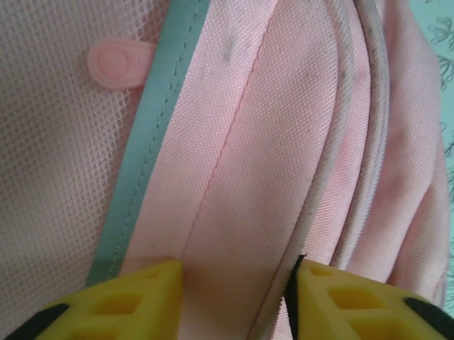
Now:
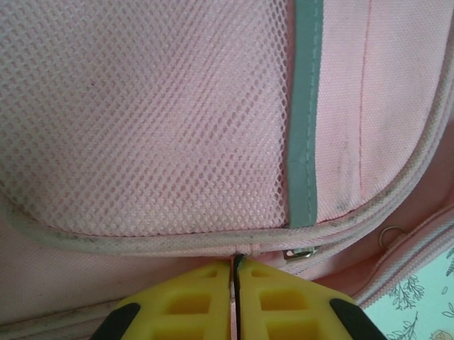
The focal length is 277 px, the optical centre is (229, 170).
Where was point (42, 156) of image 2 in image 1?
out of view
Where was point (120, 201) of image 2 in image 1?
out of view
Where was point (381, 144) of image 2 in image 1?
out of view
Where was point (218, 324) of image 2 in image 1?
on the gripper
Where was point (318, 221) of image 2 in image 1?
out of view
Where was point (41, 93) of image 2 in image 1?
out of view
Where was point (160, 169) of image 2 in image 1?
out of view
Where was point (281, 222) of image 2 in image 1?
out of view
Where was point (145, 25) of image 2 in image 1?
out of view
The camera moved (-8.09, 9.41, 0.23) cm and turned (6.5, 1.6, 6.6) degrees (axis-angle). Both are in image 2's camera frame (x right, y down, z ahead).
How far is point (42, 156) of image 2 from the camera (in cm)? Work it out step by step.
In image 1: out of view, so can't triangulate
Depth by eye ≈ 6.6 cm
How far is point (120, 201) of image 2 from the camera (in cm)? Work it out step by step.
In image 1: out of view, so can't triangulate
Depth by eye ≈ 7.0 cm
